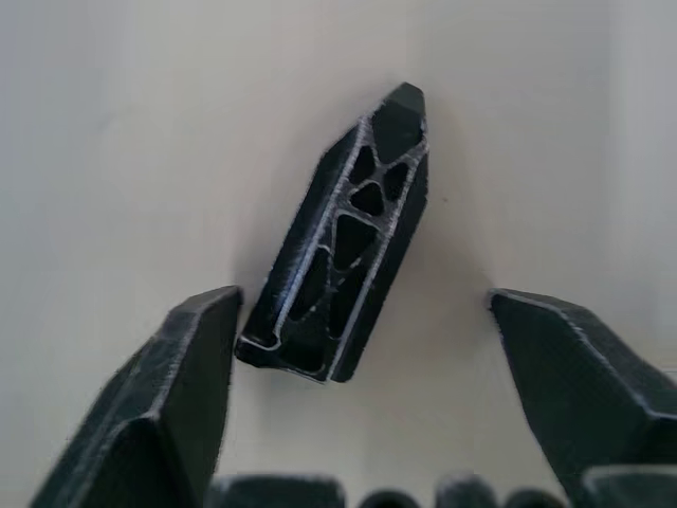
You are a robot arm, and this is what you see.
Question: Is the gap between the camera and point x=648, y=293 smaller than 56 millimeters?
Answer: No

Question: Figure out whether point x=422, y=62 or point x=119, y=397 is nearer the camera. Answer in a sentence.
Answer: Of point x=422, y=62 and point x=119, y=397, the one nearer the lens is point x=119, y=397.

Question: If you stretched a string from point x=648, y=293 straight to point x=528, y=276, how long would it be? Answer in a sentence.
Answer: Going straight from point x=648, y=293 to point x=528, y=276 covers 29 millimeters.

Question: How far is point x=134, y=358 from where the picture was taken? Answer in a sentence.
Answer: The depth of point x=134, y=358 is 67 millimeters.

Question: i need the depth for point x=587, y=94
Answer in a sentence.
Answer: The z-distance from the camera to point x=587, y=94 is 100 millimeters.

Question: Camera distance of point x=528, y=276? Answer in a sentence.
Answer: Point x=528, y=276 lies at roughly 99 millimeters from the camera.

Question: What's the straight distance from point x=422, y=62 over to point x=479, y=22? Answer in a sentence.
Answer: Measured in 3D, the distance from point x=422, y=62 to point x=479, y=22 is 17 millimeters.

